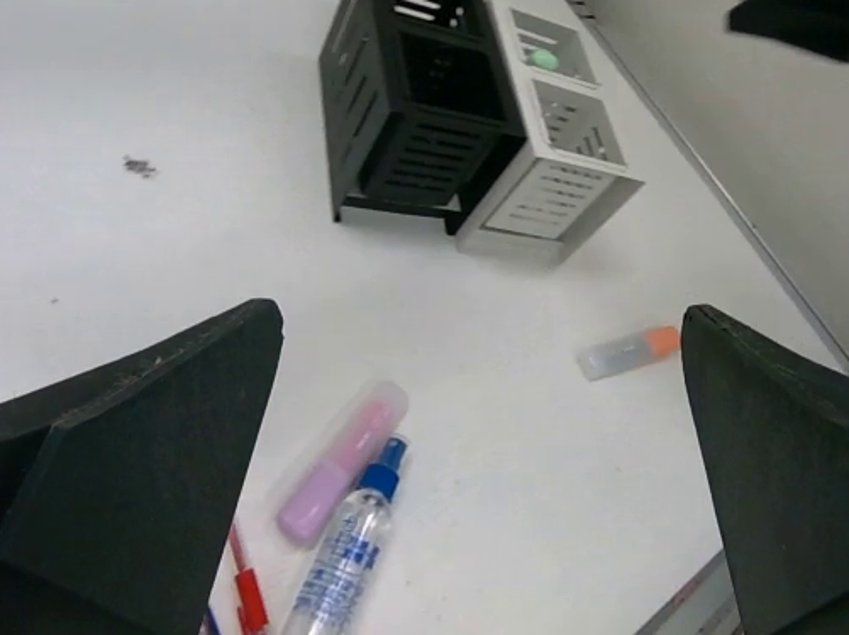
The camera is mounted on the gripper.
### How much do the fingers need to go left or right to get in line with the pink marker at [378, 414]?
0.074 m left

### Looking at this frame, how far are the fingertips from the red pen?
0.286 m

